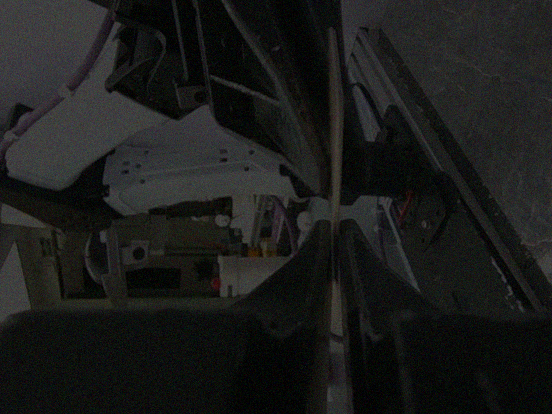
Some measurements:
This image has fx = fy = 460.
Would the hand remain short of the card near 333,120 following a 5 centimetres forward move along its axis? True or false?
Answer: false
